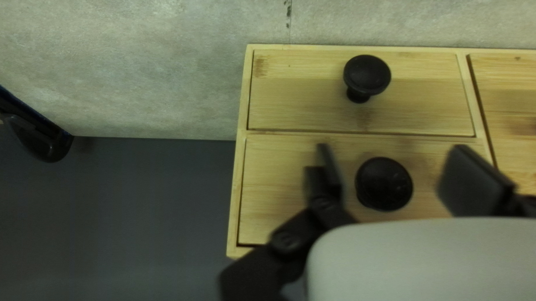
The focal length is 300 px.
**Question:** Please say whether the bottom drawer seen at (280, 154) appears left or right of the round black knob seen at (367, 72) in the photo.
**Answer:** left

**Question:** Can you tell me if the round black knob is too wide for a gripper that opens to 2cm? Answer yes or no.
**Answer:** yes

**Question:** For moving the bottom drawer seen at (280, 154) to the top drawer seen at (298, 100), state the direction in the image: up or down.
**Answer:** up

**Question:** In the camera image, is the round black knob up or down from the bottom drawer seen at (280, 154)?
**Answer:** up

